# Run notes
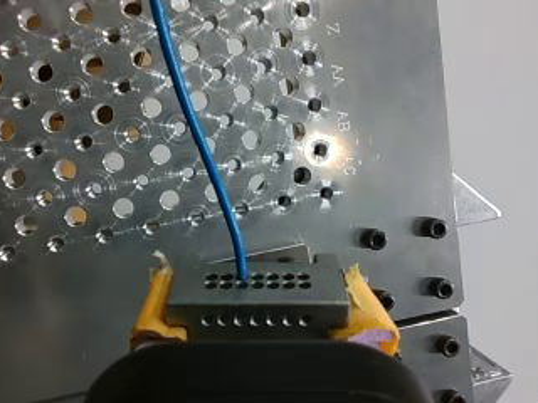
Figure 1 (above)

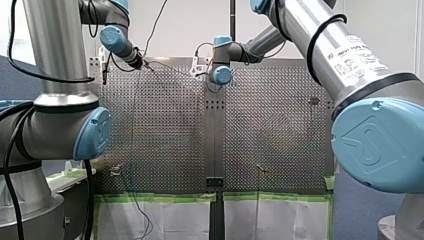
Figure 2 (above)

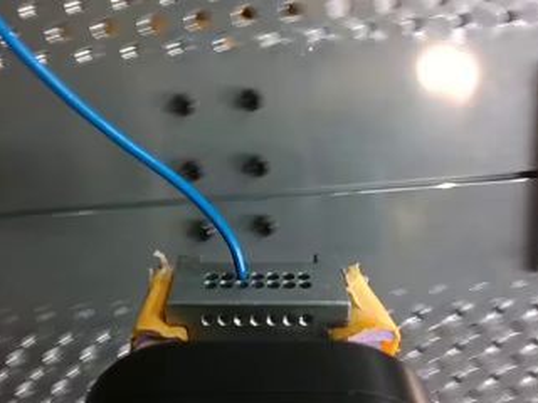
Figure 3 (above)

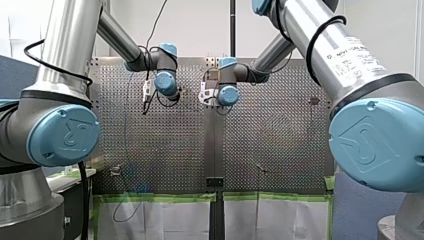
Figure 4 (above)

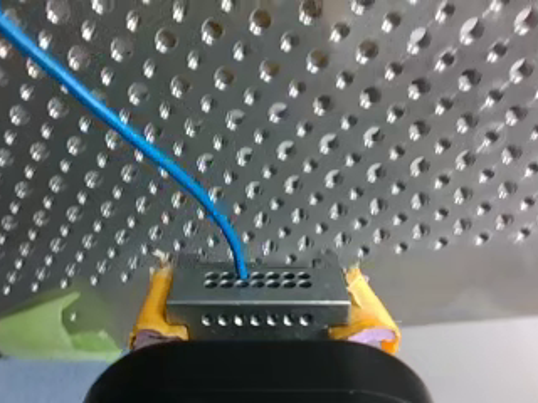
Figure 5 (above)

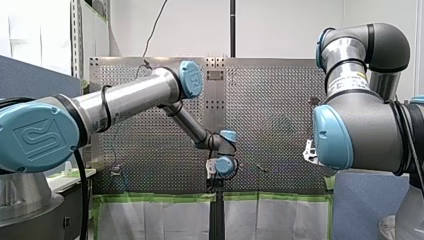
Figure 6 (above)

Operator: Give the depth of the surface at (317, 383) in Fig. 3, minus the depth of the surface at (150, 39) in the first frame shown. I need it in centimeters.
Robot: -13 centimetres
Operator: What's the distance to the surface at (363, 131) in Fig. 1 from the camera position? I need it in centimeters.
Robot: 23 centimetres
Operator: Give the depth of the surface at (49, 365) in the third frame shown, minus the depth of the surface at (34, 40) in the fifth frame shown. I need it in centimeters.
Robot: 5 centimetres
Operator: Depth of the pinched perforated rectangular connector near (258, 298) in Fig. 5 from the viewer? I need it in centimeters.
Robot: 12 centimetres
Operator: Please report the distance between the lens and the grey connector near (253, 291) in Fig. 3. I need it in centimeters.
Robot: 12 centimetres
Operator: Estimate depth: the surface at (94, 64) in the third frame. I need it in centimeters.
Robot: 22 centimetres
